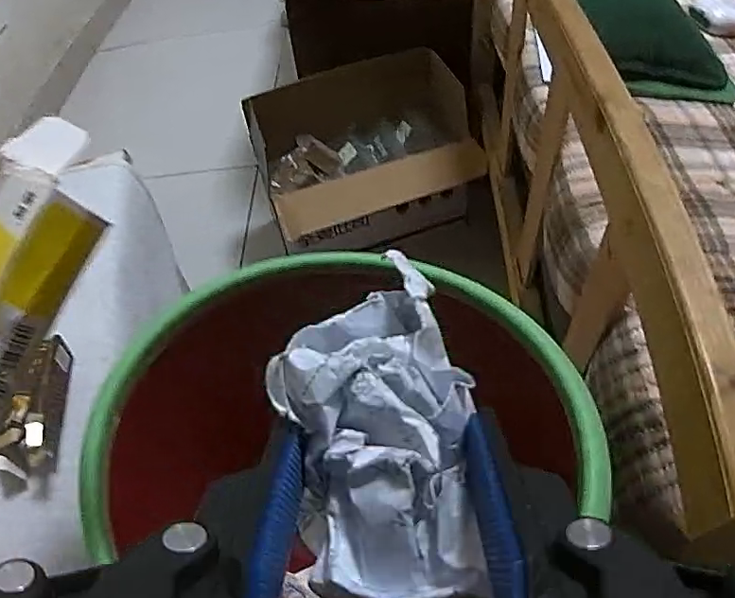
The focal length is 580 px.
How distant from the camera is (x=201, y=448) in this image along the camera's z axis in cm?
34.5

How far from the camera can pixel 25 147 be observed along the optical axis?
15.9cm

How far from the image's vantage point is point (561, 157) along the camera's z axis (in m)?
0.451

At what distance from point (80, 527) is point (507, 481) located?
0.862 feet

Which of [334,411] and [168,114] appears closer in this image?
[334,411]

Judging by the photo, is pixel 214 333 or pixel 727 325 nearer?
pixel 727 325

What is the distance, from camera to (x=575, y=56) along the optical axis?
337 millimetres

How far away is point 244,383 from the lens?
0.356 m

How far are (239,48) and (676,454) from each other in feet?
4.623

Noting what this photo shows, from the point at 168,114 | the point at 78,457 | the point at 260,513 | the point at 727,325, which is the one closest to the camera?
the point at 260,513

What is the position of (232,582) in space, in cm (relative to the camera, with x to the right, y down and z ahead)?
(-1.9, 4.0, 7.5)

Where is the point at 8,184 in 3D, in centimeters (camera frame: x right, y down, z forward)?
(-10.8, -3.3, 14.9)

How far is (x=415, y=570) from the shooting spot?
4.14 inches

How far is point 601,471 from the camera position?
225 mm

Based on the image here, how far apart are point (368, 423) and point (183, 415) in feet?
0.791

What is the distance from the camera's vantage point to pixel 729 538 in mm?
169

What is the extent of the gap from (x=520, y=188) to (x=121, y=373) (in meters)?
0.534

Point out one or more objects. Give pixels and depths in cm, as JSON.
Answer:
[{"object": "crumpled paper wad", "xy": [382, 443], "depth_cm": 11.2}]
